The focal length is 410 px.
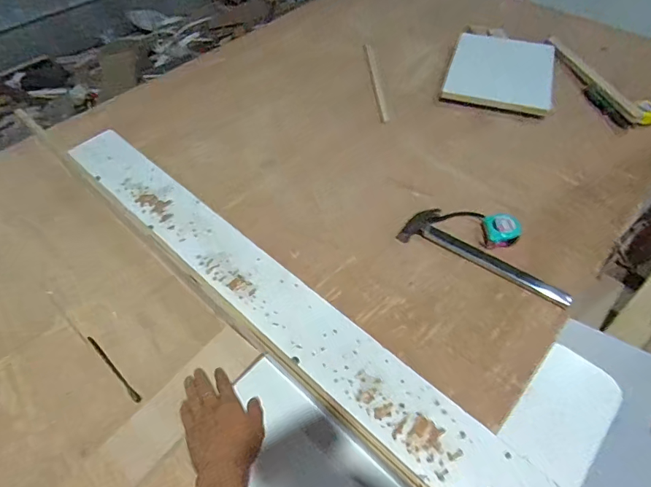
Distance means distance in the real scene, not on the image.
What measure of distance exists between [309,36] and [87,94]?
1.671m

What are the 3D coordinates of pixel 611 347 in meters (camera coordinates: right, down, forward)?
(0.907, 0.330, 1.302)

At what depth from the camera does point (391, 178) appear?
3.077 feet

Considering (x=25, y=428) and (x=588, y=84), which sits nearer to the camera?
(x=25, y=428)

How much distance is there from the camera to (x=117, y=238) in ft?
2.788

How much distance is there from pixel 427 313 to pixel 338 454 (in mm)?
282

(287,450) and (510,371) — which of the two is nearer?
(287,450)

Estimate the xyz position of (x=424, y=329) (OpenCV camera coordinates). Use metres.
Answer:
(0.171, 0.148, 0.709)

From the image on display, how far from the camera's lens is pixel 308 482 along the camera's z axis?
55.0 cm

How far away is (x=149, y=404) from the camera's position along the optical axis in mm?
636

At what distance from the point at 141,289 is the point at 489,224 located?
0.679 m

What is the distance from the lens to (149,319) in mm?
734

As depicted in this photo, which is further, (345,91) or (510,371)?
(345,91)

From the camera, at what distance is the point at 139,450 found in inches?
23.12

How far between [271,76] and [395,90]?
1.208 ft

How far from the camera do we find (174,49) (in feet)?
8.354

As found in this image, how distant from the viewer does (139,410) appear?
632 millimetres

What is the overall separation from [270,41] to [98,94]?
1.563 m

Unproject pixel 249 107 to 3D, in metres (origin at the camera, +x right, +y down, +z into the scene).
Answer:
(-0.211, -0.376, 1.133)

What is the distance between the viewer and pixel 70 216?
87.9 centimetres

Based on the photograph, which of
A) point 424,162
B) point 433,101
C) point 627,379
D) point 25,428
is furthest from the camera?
point 627,379

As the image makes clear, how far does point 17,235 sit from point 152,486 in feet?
1.964

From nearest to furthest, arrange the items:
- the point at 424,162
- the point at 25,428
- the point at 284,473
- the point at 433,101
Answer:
the point at 284,473 < the point at 25,428 < the point at 424,162 < the point at 433,101
